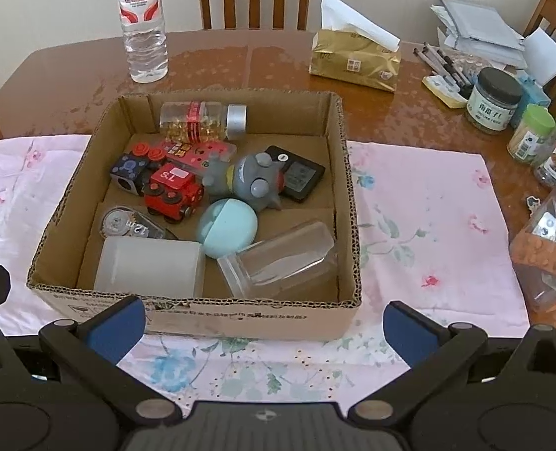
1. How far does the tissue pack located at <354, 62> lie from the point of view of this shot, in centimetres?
around 48.5 cm
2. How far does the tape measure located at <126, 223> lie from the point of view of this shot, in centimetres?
around 32.5 cm
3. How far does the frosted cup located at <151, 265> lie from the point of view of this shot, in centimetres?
around 27.8 cm
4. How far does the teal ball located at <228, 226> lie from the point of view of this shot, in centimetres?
around 31.0 cm
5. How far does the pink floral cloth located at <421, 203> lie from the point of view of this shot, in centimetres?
around 39.0 cm
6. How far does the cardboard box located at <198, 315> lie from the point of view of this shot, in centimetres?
around 25.3 cm
